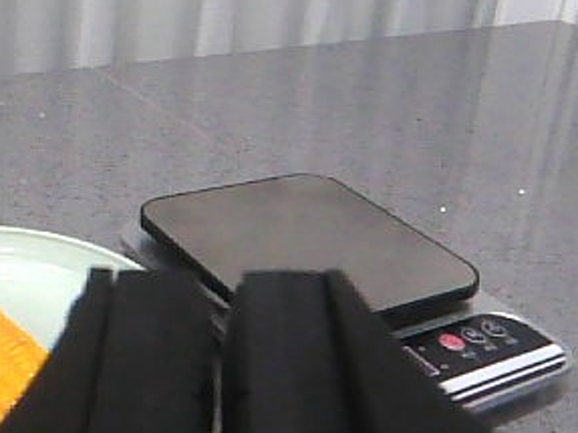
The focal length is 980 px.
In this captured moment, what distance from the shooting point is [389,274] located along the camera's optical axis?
48.3cm

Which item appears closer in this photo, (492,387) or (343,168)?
(492,387)

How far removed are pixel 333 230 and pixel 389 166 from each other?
0.21 metres

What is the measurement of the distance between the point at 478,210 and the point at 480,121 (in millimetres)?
196

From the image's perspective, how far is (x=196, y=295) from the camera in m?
0.11

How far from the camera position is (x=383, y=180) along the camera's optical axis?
0.70 m

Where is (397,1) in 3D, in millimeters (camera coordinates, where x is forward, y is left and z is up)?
(1043, -116, 229)

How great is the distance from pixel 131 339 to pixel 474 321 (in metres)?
0.40

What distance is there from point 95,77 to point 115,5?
64 millimetres

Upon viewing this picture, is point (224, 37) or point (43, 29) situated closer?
point (43, 29)

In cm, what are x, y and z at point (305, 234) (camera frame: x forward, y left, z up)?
(51.5, -0.8, -0.9)

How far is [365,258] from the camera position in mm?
496

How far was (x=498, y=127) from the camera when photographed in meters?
0.84

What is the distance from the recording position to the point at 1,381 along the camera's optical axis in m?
0.37

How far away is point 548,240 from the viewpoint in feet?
2.10

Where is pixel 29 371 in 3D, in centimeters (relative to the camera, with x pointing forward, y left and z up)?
(37.8, 9.8, -5.8)

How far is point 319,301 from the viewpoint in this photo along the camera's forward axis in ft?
0.37

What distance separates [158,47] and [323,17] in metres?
0.19

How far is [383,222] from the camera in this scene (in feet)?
1.77

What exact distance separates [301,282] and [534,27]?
1152 millimetres

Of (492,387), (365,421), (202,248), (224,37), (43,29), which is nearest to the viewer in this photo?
(365,421)

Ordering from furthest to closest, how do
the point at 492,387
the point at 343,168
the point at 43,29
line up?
1. the point at 43,29
2. the point at 343,168
3. the point at 492,387
